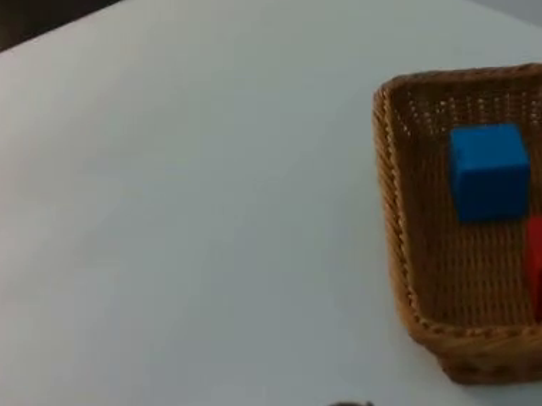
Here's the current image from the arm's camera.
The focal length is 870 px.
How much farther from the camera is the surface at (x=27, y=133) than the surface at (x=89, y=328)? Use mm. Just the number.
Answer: 194
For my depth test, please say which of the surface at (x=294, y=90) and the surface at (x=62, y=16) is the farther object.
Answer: surface at (x=62, y=16)
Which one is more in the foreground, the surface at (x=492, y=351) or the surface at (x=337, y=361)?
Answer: surface at (x=492, y=351)
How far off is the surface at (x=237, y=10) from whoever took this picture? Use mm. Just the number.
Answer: 946
